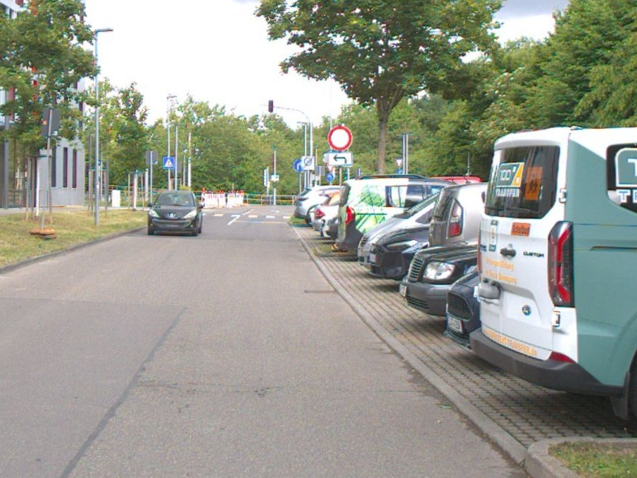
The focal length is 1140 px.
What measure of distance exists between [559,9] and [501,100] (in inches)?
157

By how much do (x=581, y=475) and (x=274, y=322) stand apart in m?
7.86

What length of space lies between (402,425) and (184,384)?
6.68ft

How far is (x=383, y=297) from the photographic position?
17219 mm

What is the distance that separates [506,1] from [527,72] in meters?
18.7

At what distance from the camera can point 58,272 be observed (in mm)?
20264

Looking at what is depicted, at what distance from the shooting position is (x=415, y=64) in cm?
2760

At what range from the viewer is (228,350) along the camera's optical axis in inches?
442

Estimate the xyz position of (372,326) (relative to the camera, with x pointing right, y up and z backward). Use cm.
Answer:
(64, -100, -1375)

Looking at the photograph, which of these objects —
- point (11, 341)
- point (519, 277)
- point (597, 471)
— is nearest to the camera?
point (597, 471)

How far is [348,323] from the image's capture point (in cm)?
1404

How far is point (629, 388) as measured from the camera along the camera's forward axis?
7.33 m

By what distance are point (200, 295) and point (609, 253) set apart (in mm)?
10327

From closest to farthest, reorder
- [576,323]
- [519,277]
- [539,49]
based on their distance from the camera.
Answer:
[576,323]
[519,277]
[539,49]

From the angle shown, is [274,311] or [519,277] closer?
[519,277]

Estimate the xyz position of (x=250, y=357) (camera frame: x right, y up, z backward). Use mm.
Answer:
(-656, -1080, -10889)

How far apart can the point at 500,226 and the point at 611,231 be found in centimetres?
119

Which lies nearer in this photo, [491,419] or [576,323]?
[576,323]

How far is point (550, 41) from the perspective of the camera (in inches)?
1826

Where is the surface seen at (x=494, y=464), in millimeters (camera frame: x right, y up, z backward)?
(1056, -1299, -7063)

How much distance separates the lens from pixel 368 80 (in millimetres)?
28235

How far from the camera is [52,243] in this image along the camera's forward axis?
26.0 meters

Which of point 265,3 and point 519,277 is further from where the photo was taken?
point 265,3
